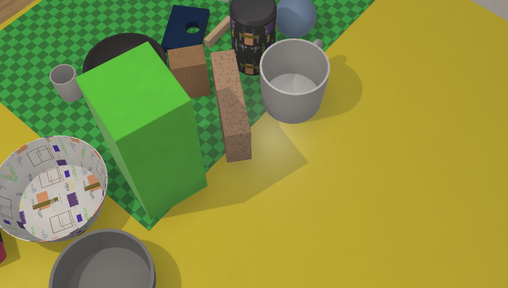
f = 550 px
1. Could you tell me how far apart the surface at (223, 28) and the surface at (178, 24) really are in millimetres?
74
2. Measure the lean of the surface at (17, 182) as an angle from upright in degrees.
20
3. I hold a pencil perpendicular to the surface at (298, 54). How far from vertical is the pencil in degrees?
87
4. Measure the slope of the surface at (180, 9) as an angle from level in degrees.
0
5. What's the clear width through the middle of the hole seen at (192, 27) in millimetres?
25
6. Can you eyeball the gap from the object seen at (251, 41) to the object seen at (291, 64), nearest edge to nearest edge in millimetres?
12
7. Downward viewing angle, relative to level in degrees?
61
